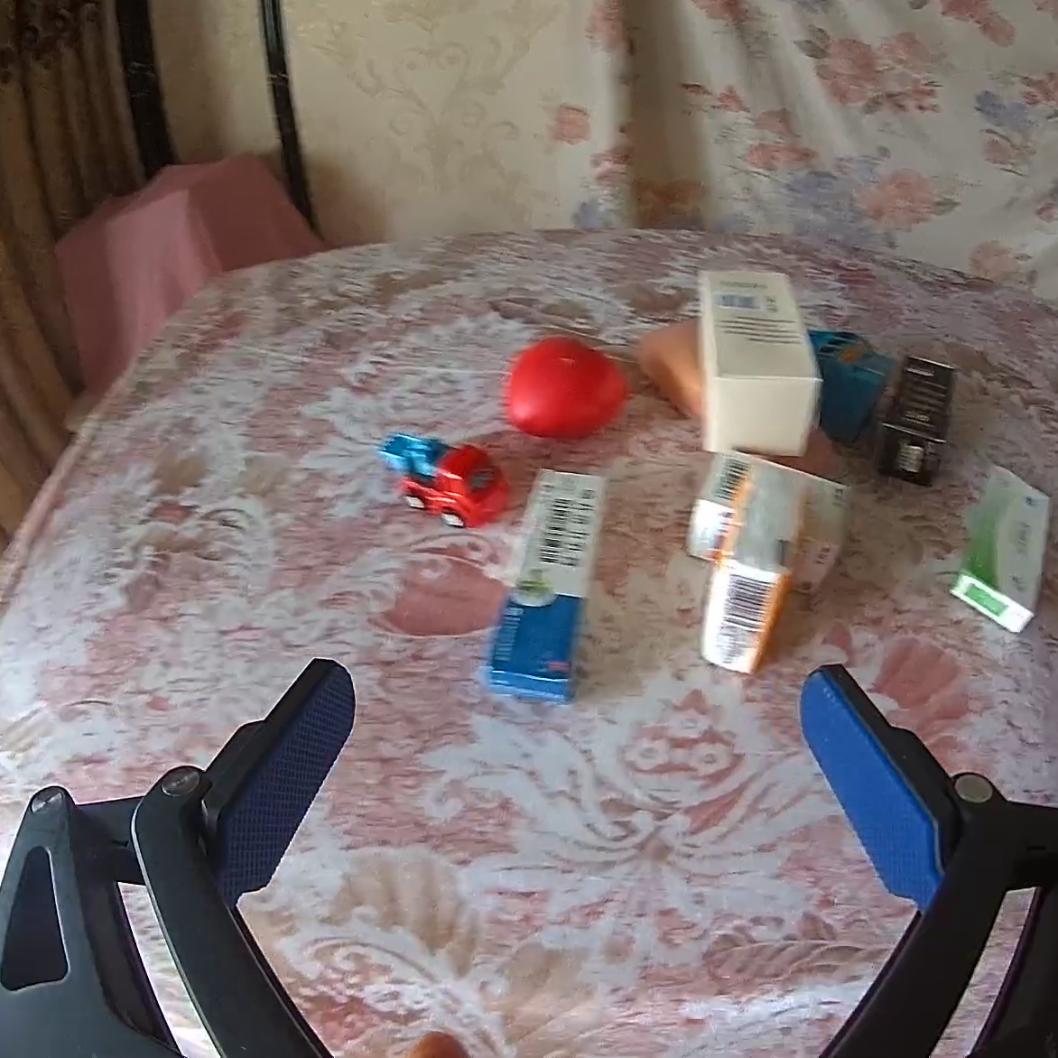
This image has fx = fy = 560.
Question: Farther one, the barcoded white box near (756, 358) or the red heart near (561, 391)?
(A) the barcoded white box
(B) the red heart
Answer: B

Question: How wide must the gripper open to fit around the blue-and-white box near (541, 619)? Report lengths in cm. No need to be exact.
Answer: 3 centimeters.

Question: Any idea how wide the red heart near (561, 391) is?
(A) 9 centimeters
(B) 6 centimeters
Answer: B

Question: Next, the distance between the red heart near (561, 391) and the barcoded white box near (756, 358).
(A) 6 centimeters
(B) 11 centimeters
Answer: B

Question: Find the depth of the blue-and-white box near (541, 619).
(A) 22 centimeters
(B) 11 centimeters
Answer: A

